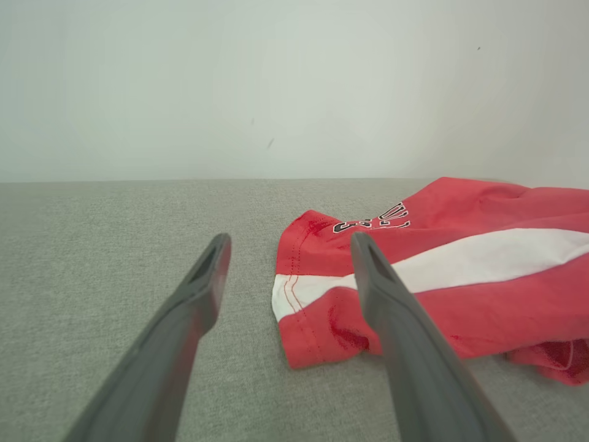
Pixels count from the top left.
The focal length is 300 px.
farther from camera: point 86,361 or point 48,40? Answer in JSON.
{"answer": "point 48,40"}

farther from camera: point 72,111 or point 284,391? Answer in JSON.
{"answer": "point 72,111"}

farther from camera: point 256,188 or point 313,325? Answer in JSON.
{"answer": "point 256,188"}

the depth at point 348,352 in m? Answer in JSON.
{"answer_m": 0.163}

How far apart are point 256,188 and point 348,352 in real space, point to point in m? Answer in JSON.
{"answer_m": 0.231}

